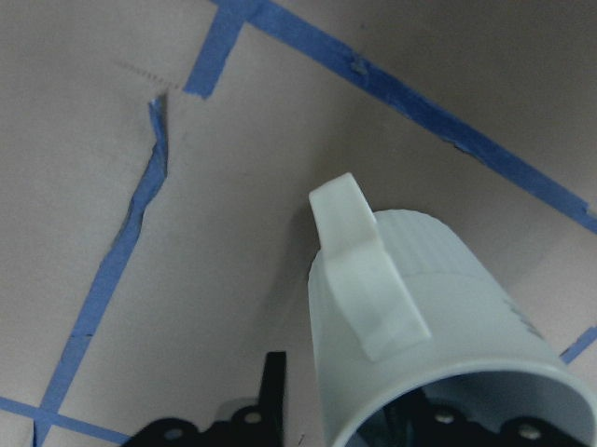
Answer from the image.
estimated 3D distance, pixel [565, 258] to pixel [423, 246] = 0.097 meters
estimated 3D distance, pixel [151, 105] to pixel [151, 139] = 0.013 meters
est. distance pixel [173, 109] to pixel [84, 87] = 0.032 meters
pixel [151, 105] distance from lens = 0.165 meters
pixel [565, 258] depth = 0.211 meters
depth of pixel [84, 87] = 0.160 meters
